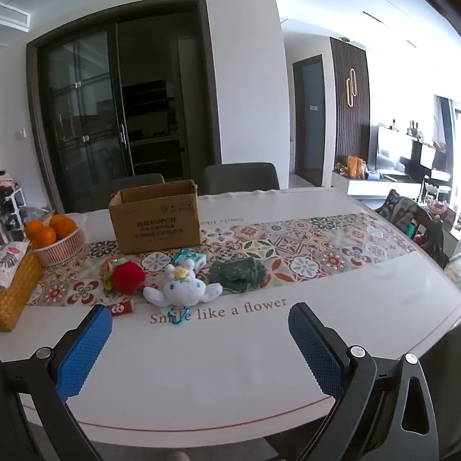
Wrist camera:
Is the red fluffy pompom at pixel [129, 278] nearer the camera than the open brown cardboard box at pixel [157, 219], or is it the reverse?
Of the red fluffy pompom at pixel [129, 278] and the open brown cardboard box at pixel [157, 219], the shallower in depth is the red fluffy pompom.
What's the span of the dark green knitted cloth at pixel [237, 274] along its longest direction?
The longest measurement of the dark green knitted cloth at pixel [237, 274] is around 12.6 centimeters.
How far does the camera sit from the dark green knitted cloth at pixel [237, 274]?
The camera sees the dark green knitted cloth at pixel [237, 274] at a depth of 46.1 centimeters.
